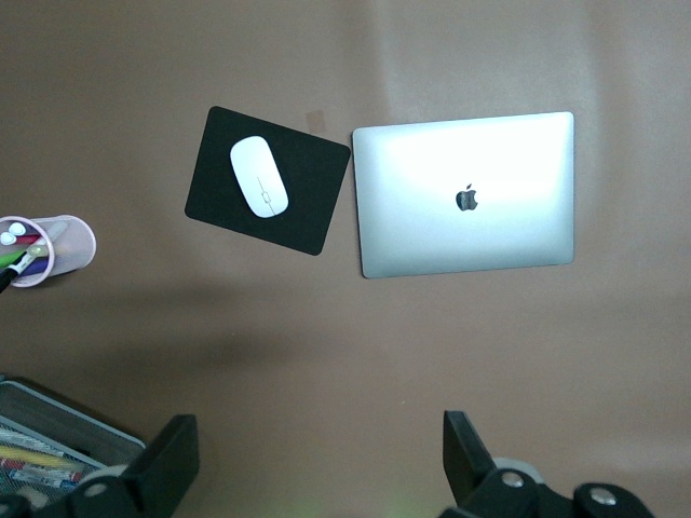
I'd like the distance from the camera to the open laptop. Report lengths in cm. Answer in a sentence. I can't find the open laptop in this picture.
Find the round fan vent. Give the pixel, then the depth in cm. This photo doesn't show any round fan vent.
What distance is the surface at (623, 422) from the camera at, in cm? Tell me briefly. 64.0 cm.
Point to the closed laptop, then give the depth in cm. (466, 194), 58.5 cm
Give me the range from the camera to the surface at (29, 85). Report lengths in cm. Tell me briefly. Around 58.3 cm.
